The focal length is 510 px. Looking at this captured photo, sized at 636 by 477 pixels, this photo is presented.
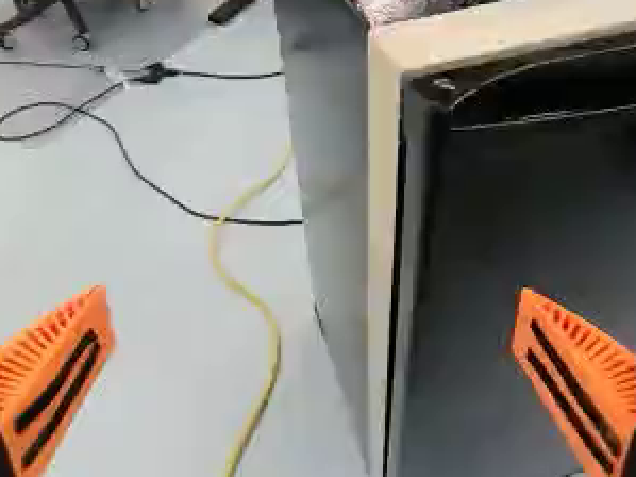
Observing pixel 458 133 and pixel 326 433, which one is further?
pixel 326 433

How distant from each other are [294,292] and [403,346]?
72.5cm

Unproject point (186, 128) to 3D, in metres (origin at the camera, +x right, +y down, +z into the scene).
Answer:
(-0.409, -0.342, 1.549)

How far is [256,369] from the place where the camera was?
1.004 metres

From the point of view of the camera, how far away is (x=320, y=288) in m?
0.865

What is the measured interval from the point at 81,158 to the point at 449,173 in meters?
1.467

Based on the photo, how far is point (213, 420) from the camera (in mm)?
944

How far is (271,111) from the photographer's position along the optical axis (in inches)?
62.00

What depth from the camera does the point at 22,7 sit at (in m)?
2.155

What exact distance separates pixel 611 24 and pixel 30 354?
29.6cm

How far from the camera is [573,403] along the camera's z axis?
0.146 metres

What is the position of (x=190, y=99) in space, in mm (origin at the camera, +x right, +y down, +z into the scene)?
(-427, -468, 1662)

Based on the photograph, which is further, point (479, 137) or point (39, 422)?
point (479, 137)

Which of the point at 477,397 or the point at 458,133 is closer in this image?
the point at 458,133

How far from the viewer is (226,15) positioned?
2.031 metres

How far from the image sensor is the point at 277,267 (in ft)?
3.813

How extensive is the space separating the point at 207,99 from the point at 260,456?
1158mm
